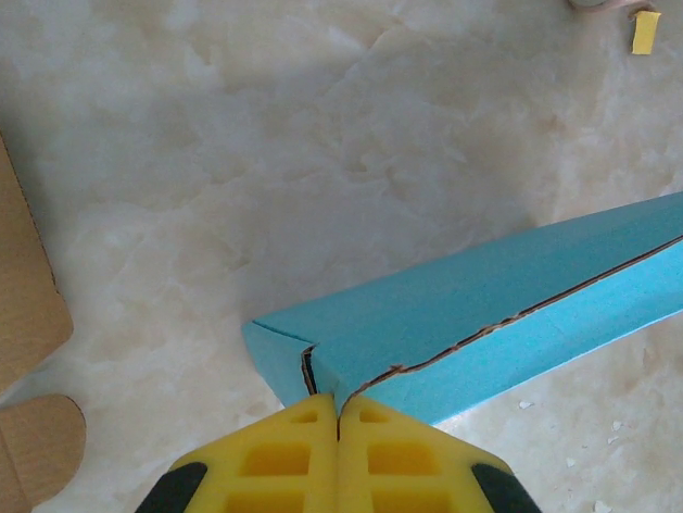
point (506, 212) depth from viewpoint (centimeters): 28.1
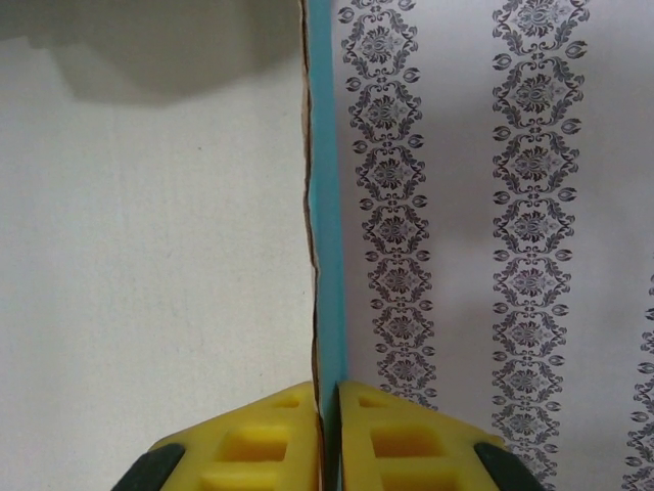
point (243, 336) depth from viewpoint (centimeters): 28.5
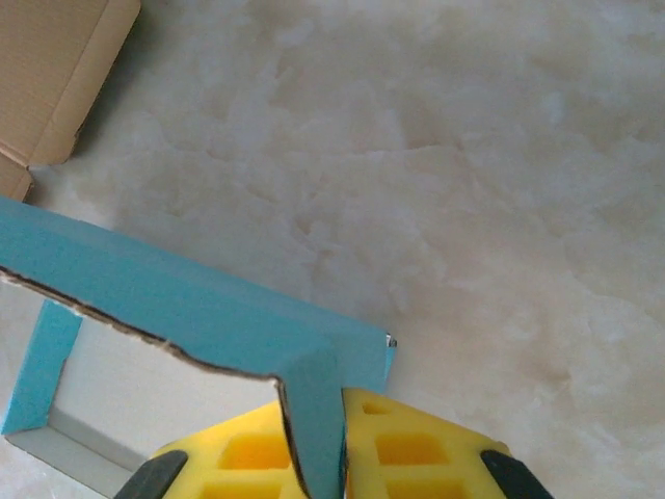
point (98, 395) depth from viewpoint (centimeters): 25.5
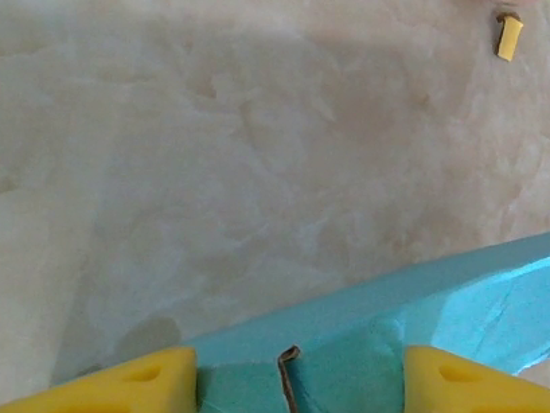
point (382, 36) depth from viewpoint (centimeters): 29.4
